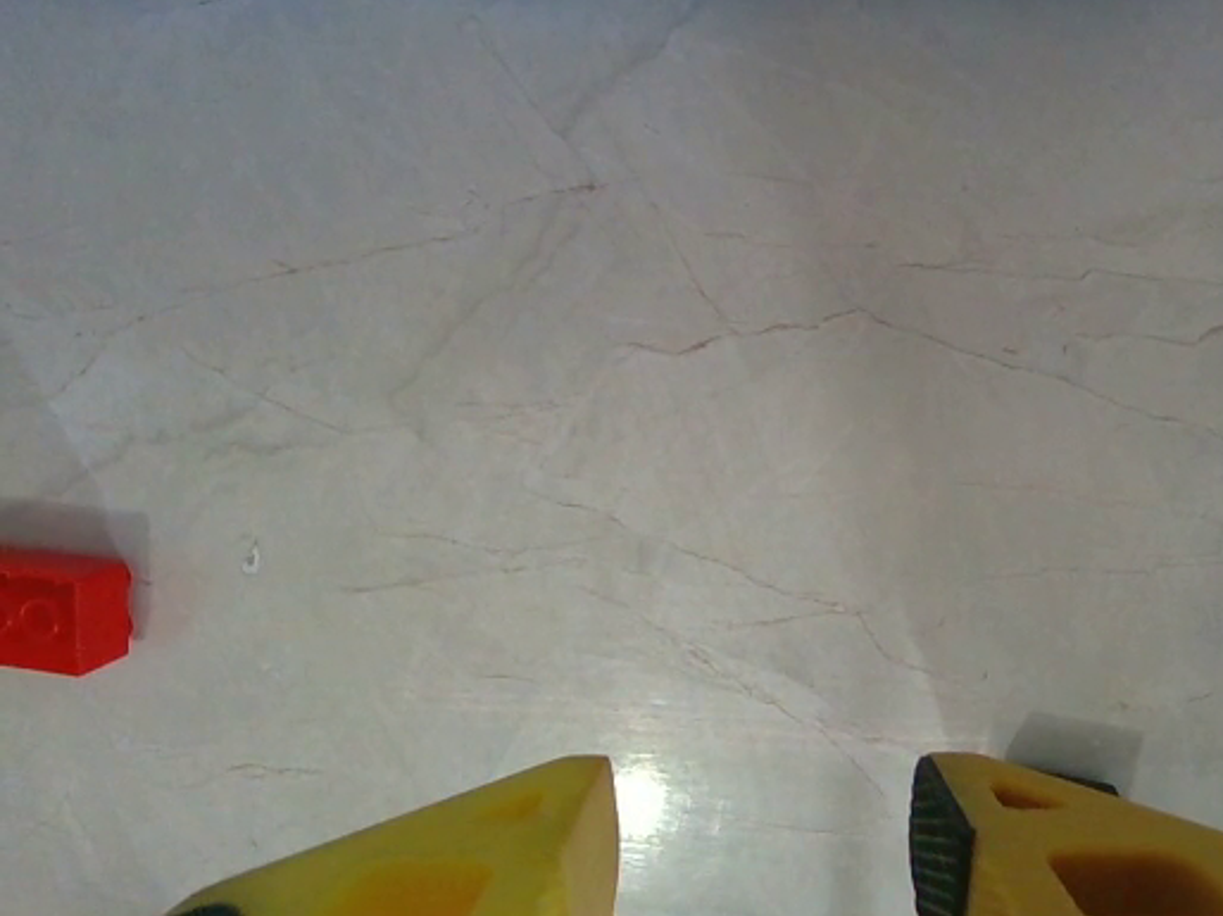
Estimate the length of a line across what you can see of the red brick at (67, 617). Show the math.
True size: about 3.9 cm
Edges: (67, 553), (67, 674)
Apparent size = 674 - 553 = 121 px
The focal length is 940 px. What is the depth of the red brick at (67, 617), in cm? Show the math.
Distance = focal length * true size / apparent size = 940 * 3.9 / 121 = 30.3 cm
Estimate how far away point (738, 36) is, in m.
0.252
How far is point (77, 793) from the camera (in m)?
0.315
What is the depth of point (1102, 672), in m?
0.263
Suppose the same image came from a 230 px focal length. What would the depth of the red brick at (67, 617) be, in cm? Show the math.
Distance = focal length * true size / apparent size = 230 * 3.9 / 121 = 7.4 cm
